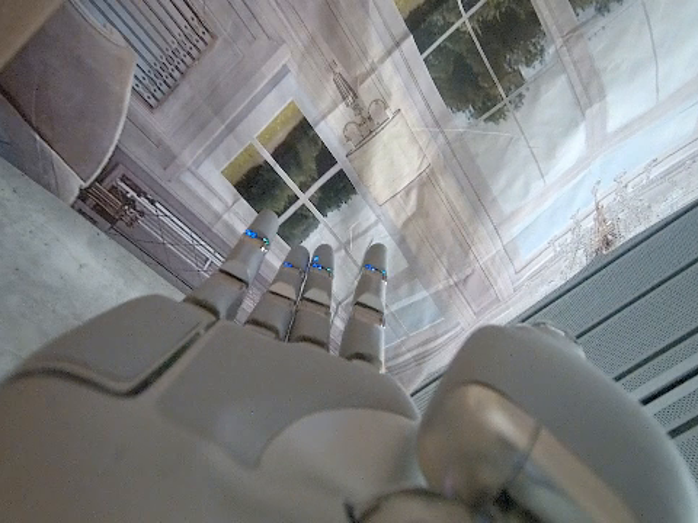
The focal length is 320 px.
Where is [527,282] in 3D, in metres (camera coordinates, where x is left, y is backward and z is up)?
(-0.380, -0.719, -0.043)

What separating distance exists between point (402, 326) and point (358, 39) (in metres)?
0.51

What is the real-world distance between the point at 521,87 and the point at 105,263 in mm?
779

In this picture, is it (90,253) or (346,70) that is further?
(90,253)

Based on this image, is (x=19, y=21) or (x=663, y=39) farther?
(x=663, y=39)

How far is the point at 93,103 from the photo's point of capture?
0.44 metres

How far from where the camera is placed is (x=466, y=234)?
62.3 centimetres

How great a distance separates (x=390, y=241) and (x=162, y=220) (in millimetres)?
416

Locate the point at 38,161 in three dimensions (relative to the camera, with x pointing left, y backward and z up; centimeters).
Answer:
(45.0, -44.6, 13.3)

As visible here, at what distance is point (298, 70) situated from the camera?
1.651ft

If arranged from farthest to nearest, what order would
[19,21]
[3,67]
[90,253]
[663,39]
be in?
[90,253] → [663,39] → [3,67] → [19,21]

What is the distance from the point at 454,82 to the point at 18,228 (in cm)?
71.8

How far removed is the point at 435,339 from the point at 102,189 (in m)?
0.68

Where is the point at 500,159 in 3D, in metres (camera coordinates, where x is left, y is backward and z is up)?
(-0.254, -0.567, 0.159)

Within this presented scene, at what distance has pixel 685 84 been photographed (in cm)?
55.7

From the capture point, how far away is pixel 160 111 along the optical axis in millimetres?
479

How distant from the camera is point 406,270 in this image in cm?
67.1

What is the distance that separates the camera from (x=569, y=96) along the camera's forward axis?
527 mm

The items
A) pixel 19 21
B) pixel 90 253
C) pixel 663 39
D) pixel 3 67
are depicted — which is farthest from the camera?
pixel 90 253

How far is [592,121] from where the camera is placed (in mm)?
548

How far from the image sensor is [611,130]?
1.874 feet

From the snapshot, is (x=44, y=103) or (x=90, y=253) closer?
(x=44, y=103)

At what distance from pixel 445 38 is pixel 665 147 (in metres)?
0.46
